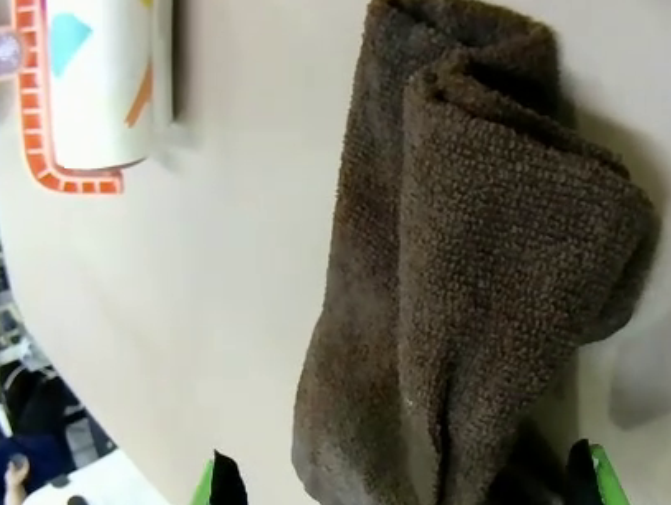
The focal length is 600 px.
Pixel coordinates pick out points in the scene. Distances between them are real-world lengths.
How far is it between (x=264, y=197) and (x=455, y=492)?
0.140 meters

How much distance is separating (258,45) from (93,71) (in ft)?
0.233

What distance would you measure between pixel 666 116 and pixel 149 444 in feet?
1.434

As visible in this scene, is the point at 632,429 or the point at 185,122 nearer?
the point at 632,429

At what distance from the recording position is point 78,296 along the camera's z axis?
0.471 metres

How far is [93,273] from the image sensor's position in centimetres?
42.5

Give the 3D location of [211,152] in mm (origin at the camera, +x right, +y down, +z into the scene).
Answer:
(-54, -44, 259)

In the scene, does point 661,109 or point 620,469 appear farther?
point 620,469

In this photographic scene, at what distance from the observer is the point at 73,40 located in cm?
22.1

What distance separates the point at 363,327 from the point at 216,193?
0.397 ft

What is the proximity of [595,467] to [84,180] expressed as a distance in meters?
0.235

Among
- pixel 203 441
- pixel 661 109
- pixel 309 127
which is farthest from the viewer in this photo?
pixel 203 441

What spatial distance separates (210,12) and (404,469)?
19.0cm

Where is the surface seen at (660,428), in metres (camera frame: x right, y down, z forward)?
(0.086, 0.046, 0.139)

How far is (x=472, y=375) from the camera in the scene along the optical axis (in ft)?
0.395

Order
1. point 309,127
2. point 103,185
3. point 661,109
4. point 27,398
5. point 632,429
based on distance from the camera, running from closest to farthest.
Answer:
point 661,109 < point 632,429 < point 309,127 < point 103,185 < point 27,398

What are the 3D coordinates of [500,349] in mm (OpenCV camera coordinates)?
(32, 19, 114)

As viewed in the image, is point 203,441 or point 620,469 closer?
point 620,469

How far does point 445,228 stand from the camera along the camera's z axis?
0.116 meters

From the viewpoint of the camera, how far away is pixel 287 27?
20.2cm

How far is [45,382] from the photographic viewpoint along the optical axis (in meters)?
2.159

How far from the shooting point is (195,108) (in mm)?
259

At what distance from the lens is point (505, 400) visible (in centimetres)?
11.7
